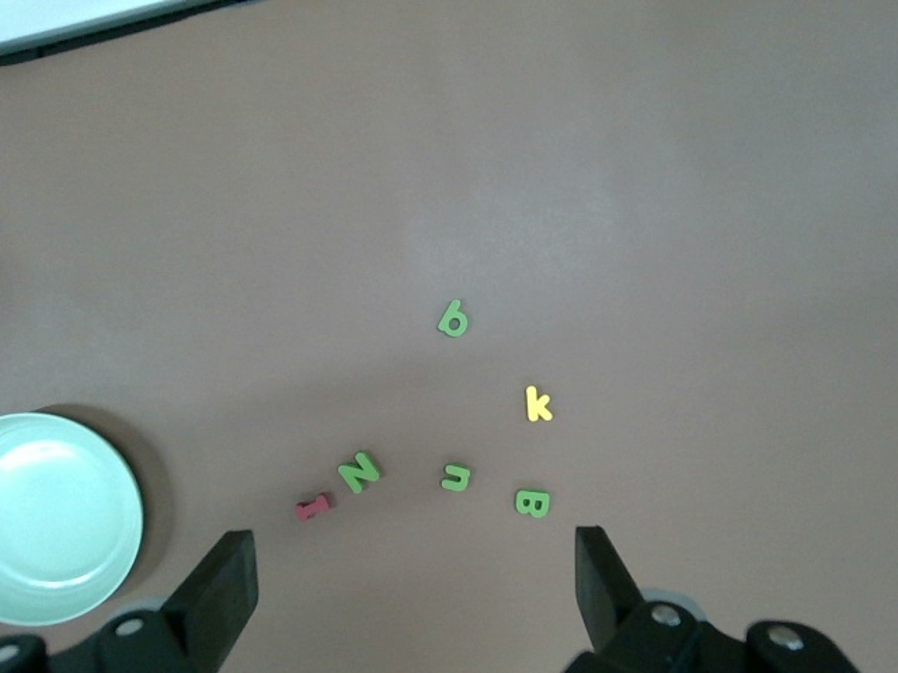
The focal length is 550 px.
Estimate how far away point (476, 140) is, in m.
0.51
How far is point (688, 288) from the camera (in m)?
0.52
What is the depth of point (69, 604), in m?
0.51
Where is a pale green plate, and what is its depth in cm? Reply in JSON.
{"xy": [70, 494], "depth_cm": 51.5}
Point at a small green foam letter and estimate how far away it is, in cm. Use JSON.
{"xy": [366, 470], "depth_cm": 51.6}
